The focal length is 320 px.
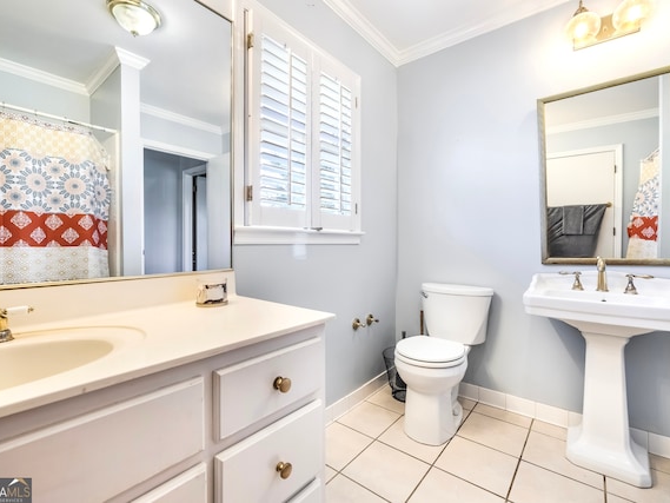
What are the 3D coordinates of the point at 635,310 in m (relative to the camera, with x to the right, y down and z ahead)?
(1.20, 0.23, 1.28)

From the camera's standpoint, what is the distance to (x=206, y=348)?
676 millimetres

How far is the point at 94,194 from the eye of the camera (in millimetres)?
1008

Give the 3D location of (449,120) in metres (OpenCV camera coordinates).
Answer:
(0.78, -0.90, 2.18)

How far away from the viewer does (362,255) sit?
2.08m

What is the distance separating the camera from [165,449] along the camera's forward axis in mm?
611

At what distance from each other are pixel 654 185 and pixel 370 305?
5.33ft

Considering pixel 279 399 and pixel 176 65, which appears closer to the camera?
pixel 279 399

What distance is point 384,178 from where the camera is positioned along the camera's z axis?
2.29 m

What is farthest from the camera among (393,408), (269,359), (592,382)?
(393,408)

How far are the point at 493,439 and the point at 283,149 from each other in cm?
186

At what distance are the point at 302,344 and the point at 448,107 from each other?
2000 mm

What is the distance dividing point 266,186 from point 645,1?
203 cm

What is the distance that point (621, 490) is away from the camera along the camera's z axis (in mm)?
1347

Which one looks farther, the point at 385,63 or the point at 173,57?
the point at 385,63

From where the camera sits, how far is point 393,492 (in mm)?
1341

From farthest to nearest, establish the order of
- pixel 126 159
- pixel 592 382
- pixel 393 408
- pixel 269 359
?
pixel 393 408, pixel 592 382, pixel 126 159, pixel 269 359

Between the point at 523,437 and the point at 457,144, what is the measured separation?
179 centimetres

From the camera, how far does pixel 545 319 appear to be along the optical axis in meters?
1.88

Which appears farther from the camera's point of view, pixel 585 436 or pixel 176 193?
pixel 585 436

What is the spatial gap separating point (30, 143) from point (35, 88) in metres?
0.16

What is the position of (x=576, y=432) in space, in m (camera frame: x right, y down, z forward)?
(1.25, 0.94, 1.65)

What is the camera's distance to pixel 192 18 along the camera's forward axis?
4.07 feet
